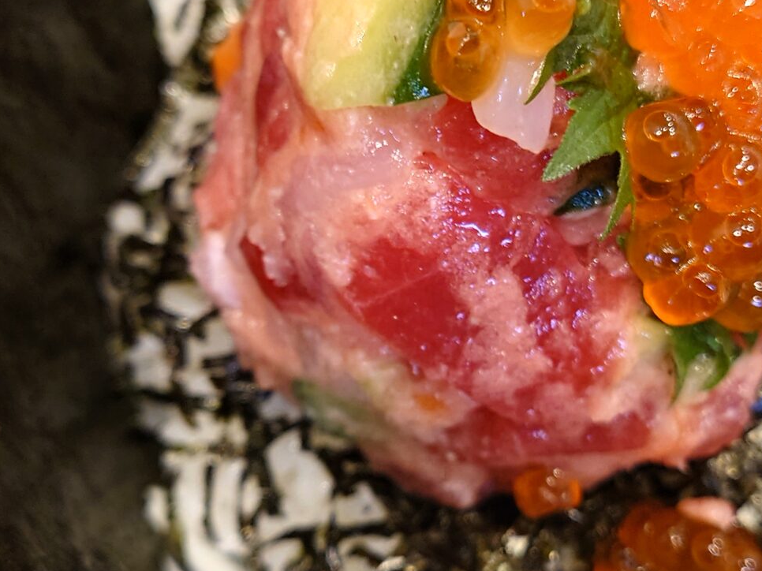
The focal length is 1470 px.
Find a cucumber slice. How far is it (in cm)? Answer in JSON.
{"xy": [368, 25], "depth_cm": 16.9}
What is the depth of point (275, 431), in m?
0.22
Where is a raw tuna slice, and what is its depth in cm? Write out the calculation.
Position in the image: (431, 270)
Endpoints: (243, 27), (606, 475)
Span in pixels = √((606 - 243)² + (475 - 27)²) = 577 px
Physical span ≈ 7.2 cm
Depth = focal length · physical span / span in pixels = 1470 · 7.2 / 577 = 18.3 cm
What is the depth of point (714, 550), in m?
0.19
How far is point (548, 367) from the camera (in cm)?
18.1
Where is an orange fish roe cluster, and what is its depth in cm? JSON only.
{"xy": [700, 37], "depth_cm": 15.9}
